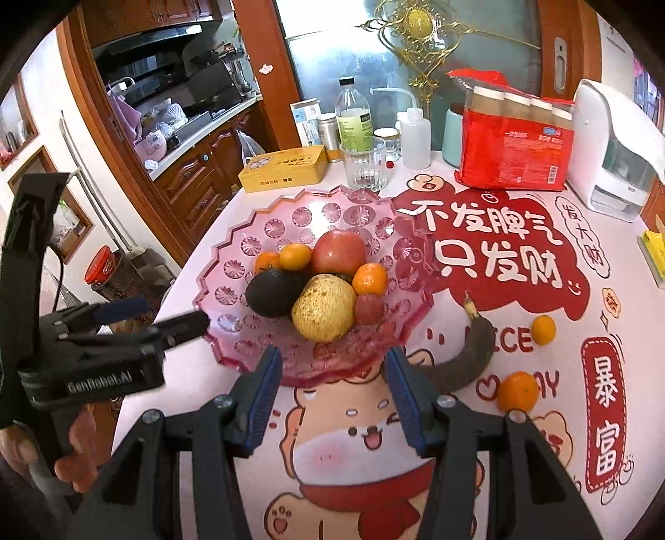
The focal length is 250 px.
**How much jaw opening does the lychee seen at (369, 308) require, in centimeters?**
3.0 cm

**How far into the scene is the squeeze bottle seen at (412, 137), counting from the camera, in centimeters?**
42.4 cm

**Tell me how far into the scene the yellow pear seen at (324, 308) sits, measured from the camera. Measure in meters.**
0.234 m

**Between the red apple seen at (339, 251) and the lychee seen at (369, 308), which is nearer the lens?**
the lychee

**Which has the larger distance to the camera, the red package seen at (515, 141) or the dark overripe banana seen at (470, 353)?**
the red package

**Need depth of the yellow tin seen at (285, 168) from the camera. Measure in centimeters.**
47.1 cm

